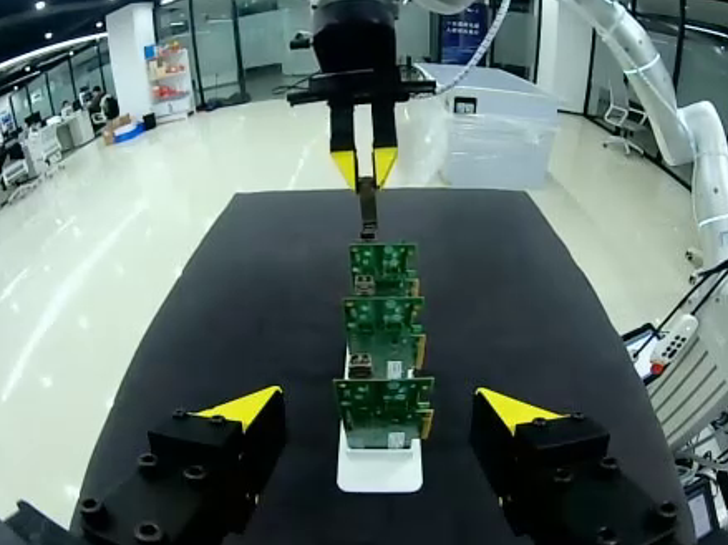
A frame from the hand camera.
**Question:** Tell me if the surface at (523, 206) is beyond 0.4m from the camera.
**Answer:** Yes

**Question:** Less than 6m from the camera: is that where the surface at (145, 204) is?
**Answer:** Yes

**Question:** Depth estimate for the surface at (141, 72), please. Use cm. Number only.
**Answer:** 425.9

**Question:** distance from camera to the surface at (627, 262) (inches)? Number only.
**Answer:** 68.1

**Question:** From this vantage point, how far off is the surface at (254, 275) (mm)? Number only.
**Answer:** 547

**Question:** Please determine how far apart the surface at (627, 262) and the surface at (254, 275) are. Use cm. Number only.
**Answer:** 216.8

